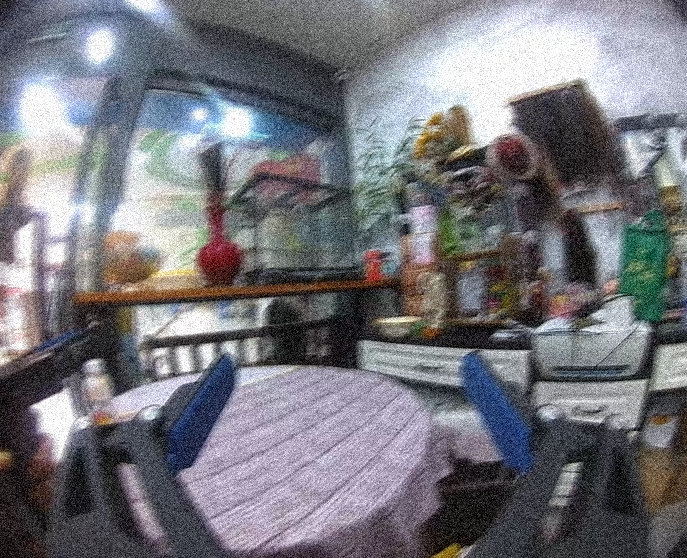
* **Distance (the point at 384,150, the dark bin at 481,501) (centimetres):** 177
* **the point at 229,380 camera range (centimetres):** 10
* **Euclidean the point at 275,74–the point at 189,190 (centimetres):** 101
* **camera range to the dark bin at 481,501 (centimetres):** 39
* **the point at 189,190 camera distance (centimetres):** 157
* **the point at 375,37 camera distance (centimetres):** 154
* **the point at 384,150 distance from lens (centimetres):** 162
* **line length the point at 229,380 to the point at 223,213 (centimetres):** 131
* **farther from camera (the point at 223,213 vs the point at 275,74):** point at 275,74
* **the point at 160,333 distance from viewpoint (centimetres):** 125
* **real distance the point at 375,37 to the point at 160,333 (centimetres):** 249
